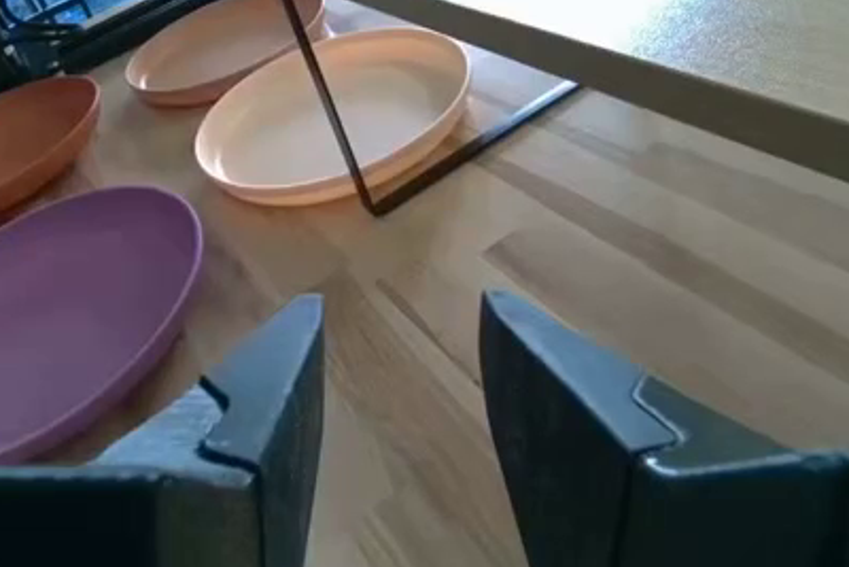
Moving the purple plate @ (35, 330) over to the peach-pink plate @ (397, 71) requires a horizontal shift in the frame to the right.
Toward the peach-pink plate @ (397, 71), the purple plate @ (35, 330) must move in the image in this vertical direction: up.
